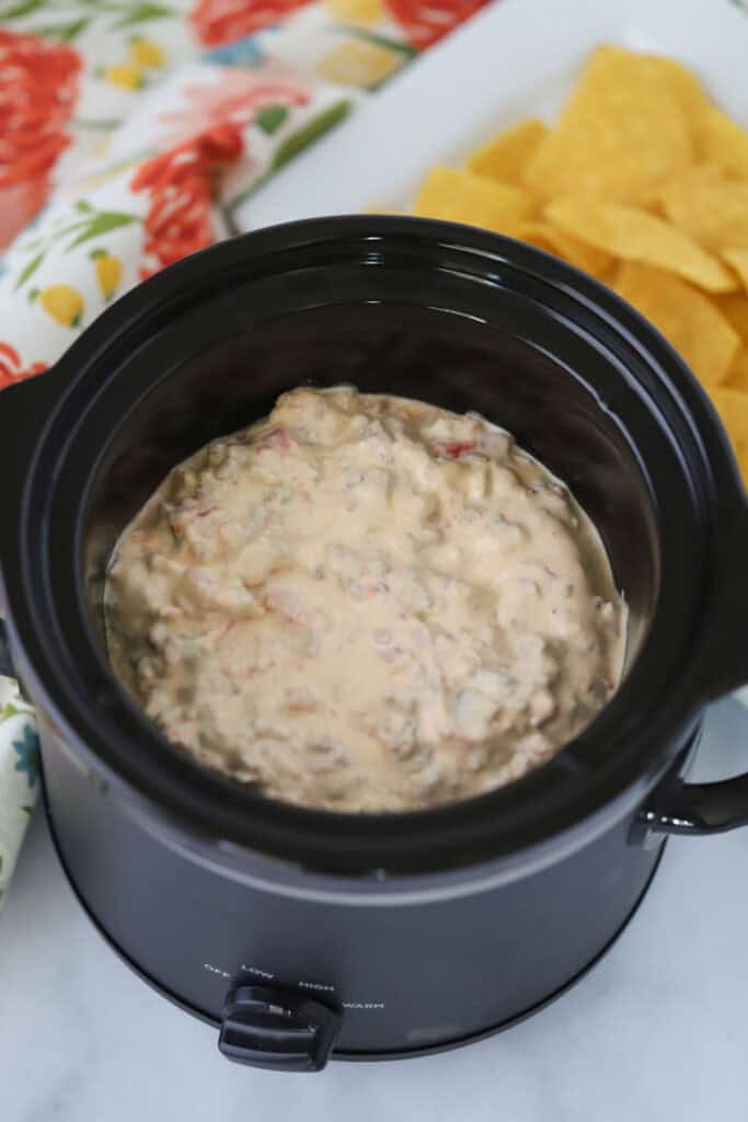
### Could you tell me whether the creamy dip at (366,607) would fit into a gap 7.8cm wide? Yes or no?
No

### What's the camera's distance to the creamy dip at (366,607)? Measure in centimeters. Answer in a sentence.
It's 70.2cm away.

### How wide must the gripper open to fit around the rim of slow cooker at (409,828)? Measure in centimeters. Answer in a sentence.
My estimate is 17.9cm.

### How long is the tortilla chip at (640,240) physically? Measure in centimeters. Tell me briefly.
About 7.0cm.

